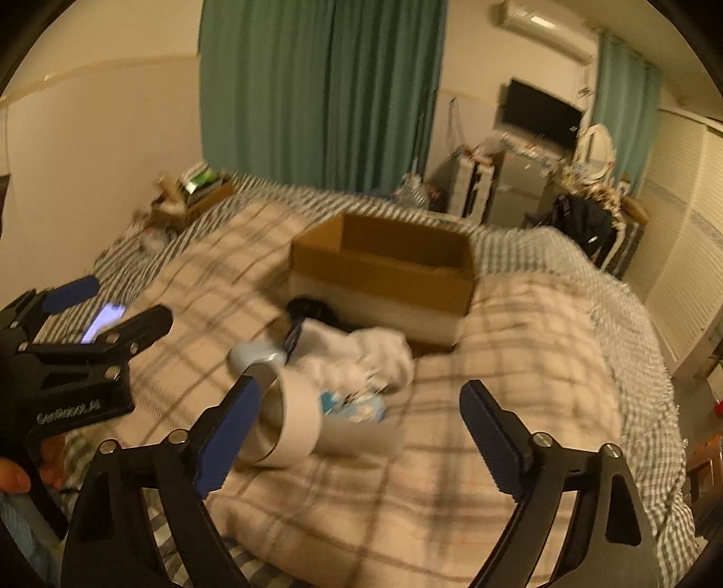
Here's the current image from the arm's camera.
**Question:** Which of the spot at (346,159) and the spot at (346,421) is the camera farther from? Answer in a sentence.
**Answer:** The spot at (346,159) is the farther one.

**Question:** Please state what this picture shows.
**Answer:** The picture shows a bed with a plaid cover in a furnished room, on which an open cardboard box and several assorted items rest, with black gripper jaws in the foreground.

**Question:** Which one's further back, the spot at (240,478) or the spot at (438,300)? Answer in a sentence.
**Answer:** I'd go with the spot at (438,300).

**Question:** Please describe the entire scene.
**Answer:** The scene is an indoor room viewed from behind black gripper jaws, with a bed covered in plaid and checked fabric at its centre. An open brown and white box lies on the bed beside a white cloth, a pale cylindrical roll and a few other small items. Green curtains, a wall-mounted screen, an air conditioner and various furnishings appear in the background.

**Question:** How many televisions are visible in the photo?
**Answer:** One television.

**Question:** How far does the camera sit from the light blue packet at (352,409)? Tell me briefly.
**Answer:** Around 22.0 centimeters.

